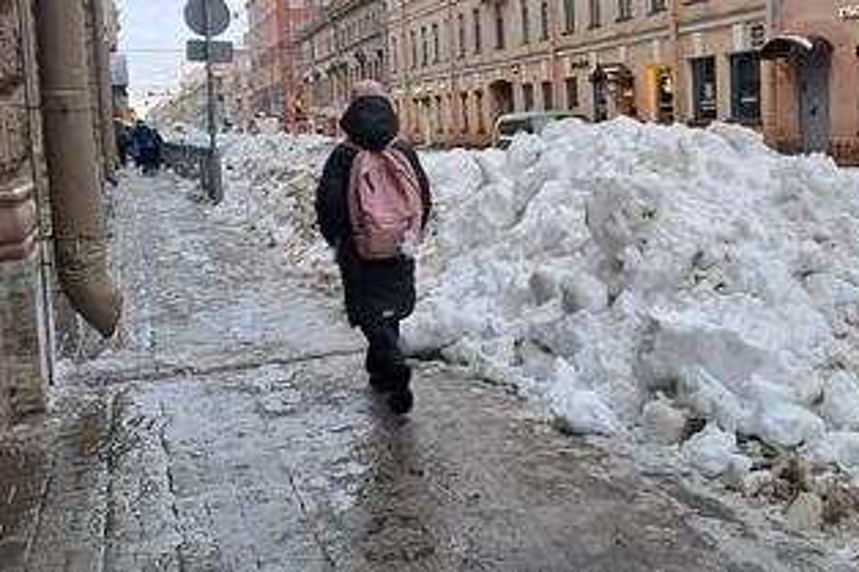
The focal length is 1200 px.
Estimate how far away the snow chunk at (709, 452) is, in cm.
489.1
